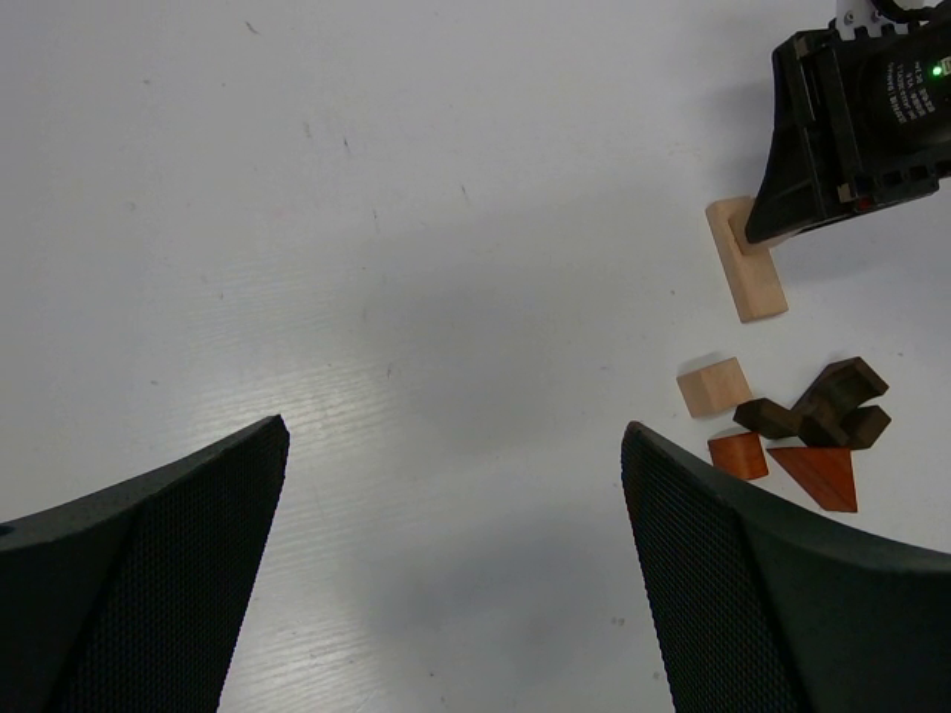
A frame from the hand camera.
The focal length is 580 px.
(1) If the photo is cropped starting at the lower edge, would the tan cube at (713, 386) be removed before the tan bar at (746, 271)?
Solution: yes
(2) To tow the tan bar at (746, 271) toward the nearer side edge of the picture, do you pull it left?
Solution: no
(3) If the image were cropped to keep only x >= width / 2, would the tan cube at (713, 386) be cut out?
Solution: no
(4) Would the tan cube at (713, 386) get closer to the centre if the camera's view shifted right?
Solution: yes
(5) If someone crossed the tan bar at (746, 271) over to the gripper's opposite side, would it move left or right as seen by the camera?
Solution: left
